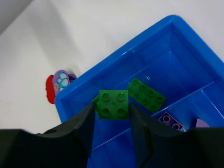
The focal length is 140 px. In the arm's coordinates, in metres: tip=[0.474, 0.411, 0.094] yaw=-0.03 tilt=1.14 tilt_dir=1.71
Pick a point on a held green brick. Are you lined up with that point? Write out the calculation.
Held green brick: pixel (112, 104)
Where the gripper would land, going straight down: (112, 105)
Offset right in the image ≈ 0.003 m
Offset up in the image ≈ 0.001 m
Image right, in the arm's axes = (cos(yaw), sin(yaw)) = (cos(-0.03), sin(-0.03)) = (1.000, -0.030)
Image up, in the arm's axes = (-sin(yaw), cos(yaw)) = (0.030, 1.000)
Move = offset right * image right + offset up * image up = 0.003 * (1.000, -0.030) + 0.001 * (0.030, 1.000) = (0.003, 0.001) m
Goal = tip + move = (0.474, 0.411) + (0.003, 0.001) = (0.477, 0.412) m
Distance to move = sqrt(0.003^2 + 0.001^2) = 0.003 m
Lined up (within 0.02 m)? 0.003 < 0.02, so yes
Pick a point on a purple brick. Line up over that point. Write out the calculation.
Purple brick: pixel (169, 121)
Where the gripper would land, going straight down: (112, 105)
Offset right in the image ≈ 0.060 m
Offset up in the image ≈ -0.016 m
Image right, in the arm's axes = (cos(yaw), sin(yaw)) = (cos(-0.03), sin(-0.03)) = (1.000, -0.030)
Image up, in the arm's axes = (-sin(yaw), cos(yaw)) = (0.030, 1.000)
Move = offset right * image right + offset up * image up = 0.060 * (1.000, -0.030) + (-0.016) * (0.030, 1.000) = (0.060, -0.018) m
Goal = tip + move = (0.474, 0.411) + (0.060, -0.018) = (0.534, 0.393) m
Distance to move = sqrt(0.060^2 + (-0.018)^2) = 0.063 m
Lined up before the move (within 0.02 m)? 0.063 >= 0.02, so no
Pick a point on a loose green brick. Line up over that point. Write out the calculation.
Loose green brick: pixel (146, 96)
Where the gripper would land, going straight down: (112, 105)
Offset right in the image ≈ 0.028 m
Offset up in the image ≈ 0.023 m
Image right, in the arm's axes = (cos(yaw), sin(yaw)) = (cos(-0.03), sin(-0.03)) = (1.000, -0.030)
Image up, in the arm's axes = (-sin(yaw), cos(yaw)) = (0.030, 1.000)
Move = offset right * image right + offset up * image up = 0.028 * (1.000, -0.030) + 0.023 * (0.030, 1.000) = (0.029, 0.022) m
Goal = tip + move = (0.474, 0.411) + (0.029, 0.022) = (0.503, 0.433) m
Distance to move = sqrt(0.029^2 + 0.022^2) = 0.036 m
Lined up before the move (within 0.02 m)? 0.036 >= 0.02, so no
